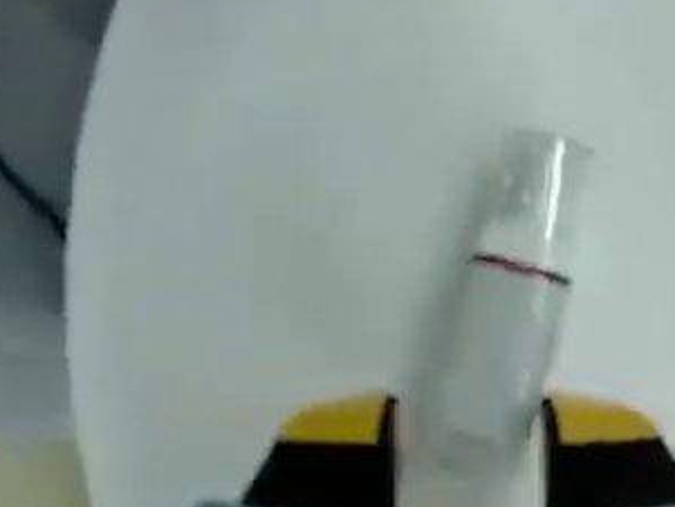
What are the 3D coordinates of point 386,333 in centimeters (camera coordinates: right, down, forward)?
(1.4, 2.4, 14.2)

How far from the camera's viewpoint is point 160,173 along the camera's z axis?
0.18 metres

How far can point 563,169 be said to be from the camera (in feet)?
0.38

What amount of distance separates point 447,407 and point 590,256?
0.219 ft

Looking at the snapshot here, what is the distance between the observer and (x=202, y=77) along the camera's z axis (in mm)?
189

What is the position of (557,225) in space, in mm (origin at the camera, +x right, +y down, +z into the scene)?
(55, -6, 110)

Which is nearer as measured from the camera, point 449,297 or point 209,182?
point 449,297

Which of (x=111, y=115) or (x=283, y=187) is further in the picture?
(x=111, y=115)

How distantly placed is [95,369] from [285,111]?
129 millimetres

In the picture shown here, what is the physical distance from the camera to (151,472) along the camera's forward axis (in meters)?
0.15

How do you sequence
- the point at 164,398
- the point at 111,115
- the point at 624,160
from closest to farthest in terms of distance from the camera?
the point at 624,160
the point at 164,398
the point at 111,115

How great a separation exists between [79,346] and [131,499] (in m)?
0.06

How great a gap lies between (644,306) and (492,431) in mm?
65

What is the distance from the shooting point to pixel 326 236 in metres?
0.15

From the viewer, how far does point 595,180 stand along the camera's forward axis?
13.3 cm

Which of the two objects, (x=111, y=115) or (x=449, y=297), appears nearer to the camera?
(x=449, y=297)

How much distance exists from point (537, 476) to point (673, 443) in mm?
44

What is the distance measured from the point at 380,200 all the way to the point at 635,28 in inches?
4.83

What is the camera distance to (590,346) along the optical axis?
12.3 cm

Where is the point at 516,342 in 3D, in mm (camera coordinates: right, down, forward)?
(41, 22, 103)

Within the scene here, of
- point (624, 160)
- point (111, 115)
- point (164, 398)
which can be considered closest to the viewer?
point (624, 160)

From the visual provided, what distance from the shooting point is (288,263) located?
15.7cm

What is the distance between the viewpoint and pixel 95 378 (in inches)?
6.68
